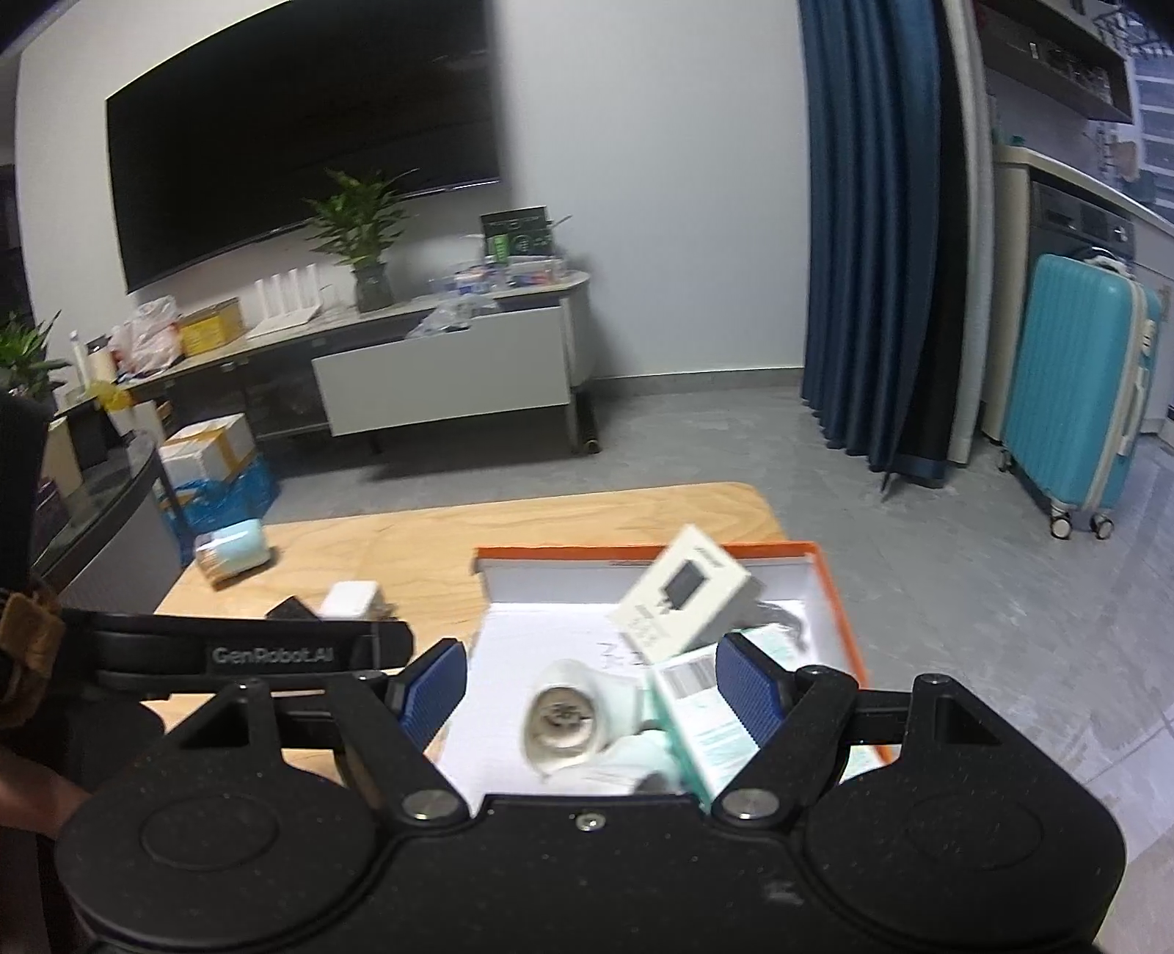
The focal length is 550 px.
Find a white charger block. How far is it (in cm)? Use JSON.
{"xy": [695, 594], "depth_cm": 29.4}
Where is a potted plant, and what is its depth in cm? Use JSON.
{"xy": [356, 223], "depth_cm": 113.7}
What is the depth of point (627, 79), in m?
1.151
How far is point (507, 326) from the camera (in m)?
1.115
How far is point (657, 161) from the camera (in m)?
1.287
